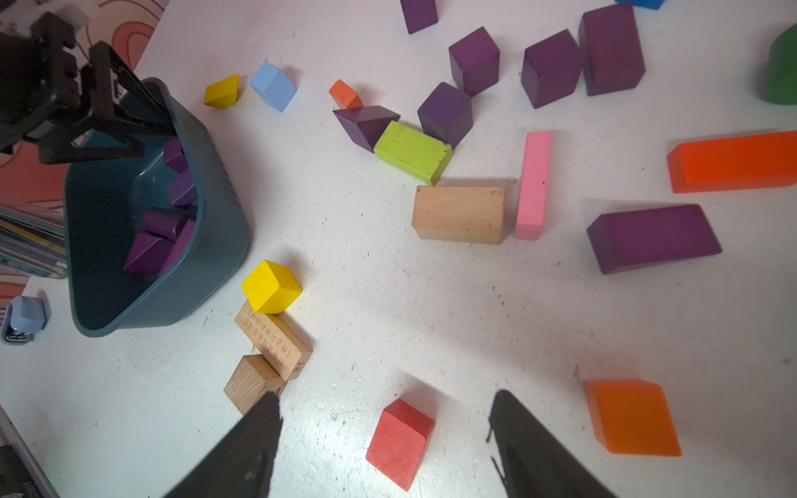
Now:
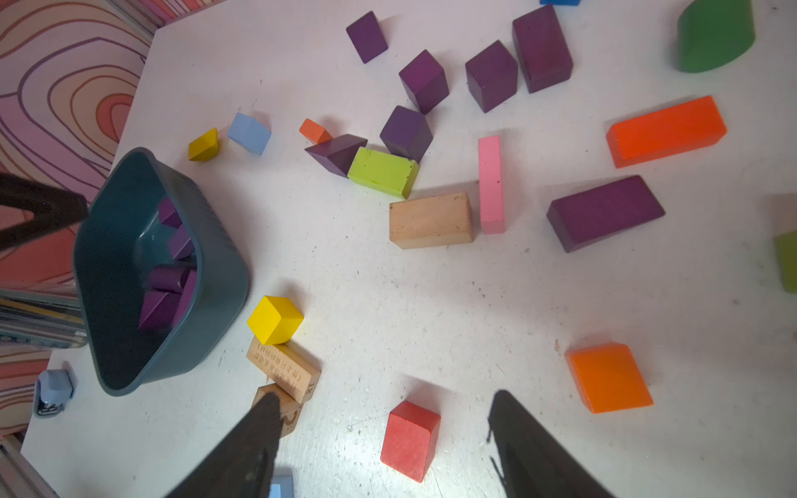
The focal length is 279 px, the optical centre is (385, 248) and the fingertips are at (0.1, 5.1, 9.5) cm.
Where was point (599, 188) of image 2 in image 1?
[652, 211]
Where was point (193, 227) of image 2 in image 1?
[199, 174]
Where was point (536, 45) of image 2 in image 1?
[607, 44]
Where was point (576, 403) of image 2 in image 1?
[589, 437]
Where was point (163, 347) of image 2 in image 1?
[146, 294]
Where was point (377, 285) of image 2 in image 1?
[387, 271]
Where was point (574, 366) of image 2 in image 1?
[593, 397]
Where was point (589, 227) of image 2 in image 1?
[635, 250]
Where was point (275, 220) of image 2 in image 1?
[287, 183]
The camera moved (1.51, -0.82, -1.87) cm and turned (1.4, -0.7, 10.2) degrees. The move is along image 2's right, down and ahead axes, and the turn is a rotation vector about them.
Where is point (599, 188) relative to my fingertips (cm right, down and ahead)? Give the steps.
Match in image 1: (652, 211)
Lens distortion: small
Corrected for the turn = (652, 211) rotated by (-1.4, 0.7, -10.2) degrees = (647, 170)
Disparity in x = 647 − 599 = 48 px
Pixels from centre = 647 − 385 = 262 px
Depth = (focal length × move right − pixels from centre × move ahead) / disparity = (279 × 1.51 − 262 × (-1.87)) / 48 = (421.29 − (-489.94)) / 48 = 911.23 / 48 = 19.0 cm
Right of the camera ≈ 14.7 cm
Down from the camera ≈ -3.8 cm
Offset = (right, down, depth) − fingertips = (14.7, -3.8, 19.0) − (0.1, 5.1, 9.5) = (14.6, -8.9, 9.5) cm
Between the fingers? no
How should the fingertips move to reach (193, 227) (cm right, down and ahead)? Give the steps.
Match in image 1: (199, 174)
Lens distortion: small, but non-square pixels can throw off triangulation
Estimated depth ≈ 26.2 cm
Right of the camera = (x − centre x) × depth / focal length = (193 − 385) × 26.2 / 279 = -18.0 cm
Down from the camera = (y − centre y) × depth / focal length = (227 − 248) × 26.2 / 279 = -2.0 cm
Offset = (right, down, depth) − fingertips = (-18.0, -2.0, 26.2) − (0.1, 5.1, 9.5) = (-18.1, -7.1, 16.7) cm
Between the fingers? no
